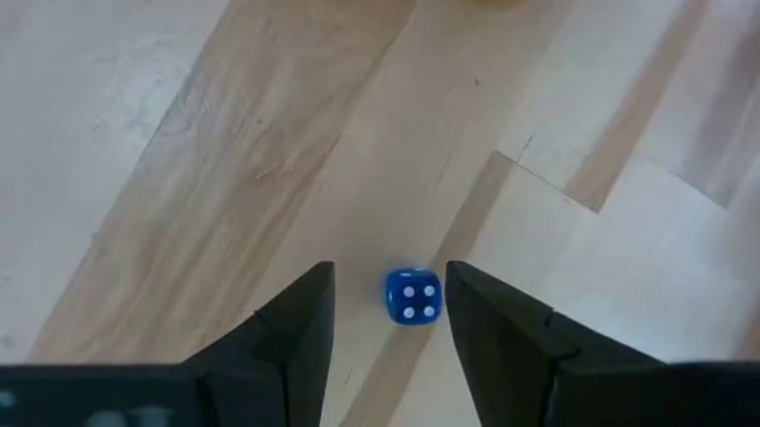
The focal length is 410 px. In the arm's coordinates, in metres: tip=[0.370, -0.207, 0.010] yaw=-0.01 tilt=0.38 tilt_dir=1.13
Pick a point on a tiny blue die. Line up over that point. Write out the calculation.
Tiny blue die: pixel (412, 297)
Where the gripper would land: (381, 265)
Error right in the picture ~ 0.007 m
Error up in the picture ~ -0.008 m
Picture right, in the arm's axes = (cos(yaw), sin(yaw)) = (cos(-0.01), sin(-0.01)) = (1.000, -0.010)
Picture up, in the arm's axes = (-sin(yaw), cos(yaw)) = (0.010, 1.000)
Move = error right * picture right + error up * picture up = 0.007 * (1.000, -0.010) + (-0.008) * (0.010, 1.000) = (0.007, -0.008) m
Goal = tip + move = (0.370, -0.207) + (0.007, -0.008) = (0.377, -0.215) m
Distance to move = sqrt(0.007**2 + (-0.008)**2) = 0.011 m
Already lined up (within 0.02 m)? 0.011 < 0.02, so yes
